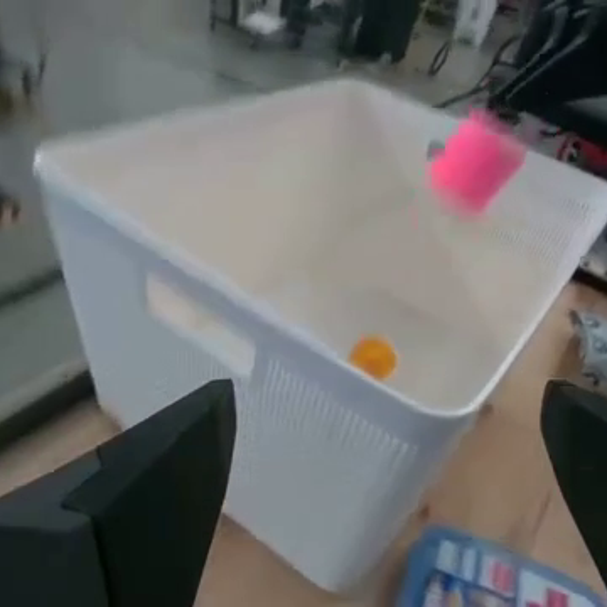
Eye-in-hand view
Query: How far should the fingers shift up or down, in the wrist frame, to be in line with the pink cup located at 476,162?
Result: Just 2.4 centimetres up.
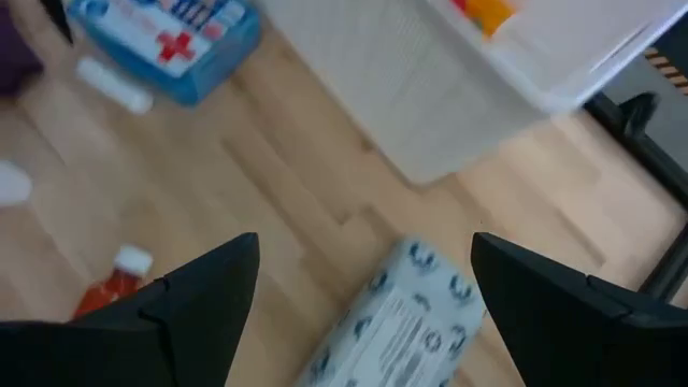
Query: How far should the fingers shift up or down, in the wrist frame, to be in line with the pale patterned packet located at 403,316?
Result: Just 15.6 centimetres down.
